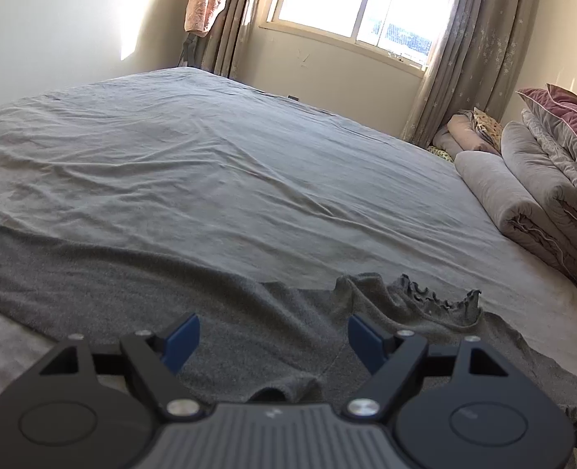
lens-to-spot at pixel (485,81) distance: 1.9 meters.
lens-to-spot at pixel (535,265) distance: 0.6 meters.
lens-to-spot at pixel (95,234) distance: 0.3 meters.
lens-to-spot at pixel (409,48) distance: 2.1 meters.
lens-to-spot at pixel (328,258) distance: 0.4 meters.
